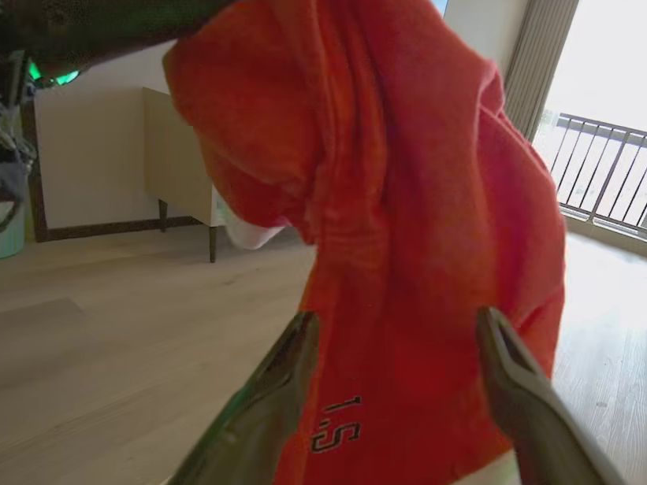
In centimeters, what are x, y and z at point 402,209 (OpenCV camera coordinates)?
(2.6, -1.1, 12.7)

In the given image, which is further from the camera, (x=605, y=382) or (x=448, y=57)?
(x=605, y=382)

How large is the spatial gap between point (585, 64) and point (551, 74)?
1.404 ft

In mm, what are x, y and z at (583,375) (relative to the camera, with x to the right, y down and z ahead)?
(769, 399, 1026)

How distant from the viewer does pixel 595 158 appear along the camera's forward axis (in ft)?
9.297

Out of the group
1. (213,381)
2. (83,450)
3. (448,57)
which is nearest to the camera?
(448,57)

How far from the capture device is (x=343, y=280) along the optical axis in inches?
5.17

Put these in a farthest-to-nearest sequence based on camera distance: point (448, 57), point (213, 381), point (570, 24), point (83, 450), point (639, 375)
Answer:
point (570, 24), point (639, 375), point (213, 381), point (83, 450), point (448, 57)

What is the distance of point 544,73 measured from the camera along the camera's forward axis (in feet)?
8.908

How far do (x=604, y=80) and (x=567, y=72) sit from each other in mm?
315

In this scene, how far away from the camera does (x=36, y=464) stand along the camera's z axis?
64.5cm

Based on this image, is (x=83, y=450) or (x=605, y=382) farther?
(x=605, y=382)

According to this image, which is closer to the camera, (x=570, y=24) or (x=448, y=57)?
(x=448, y=57)

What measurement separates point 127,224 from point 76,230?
0.158 metres

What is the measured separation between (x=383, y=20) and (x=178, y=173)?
4.451 ft

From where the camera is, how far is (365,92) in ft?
0.403

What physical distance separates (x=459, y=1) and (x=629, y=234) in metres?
2.074

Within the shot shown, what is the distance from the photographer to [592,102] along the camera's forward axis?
2.809 metres

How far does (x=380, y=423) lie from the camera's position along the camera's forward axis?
0.141m

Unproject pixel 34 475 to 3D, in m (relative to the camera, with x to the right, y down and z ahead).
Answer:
(-0.427, 0.347, 0.628)

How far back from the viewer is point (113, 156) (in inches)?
56.40

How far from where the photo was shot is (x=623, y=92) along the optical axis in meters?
2.659
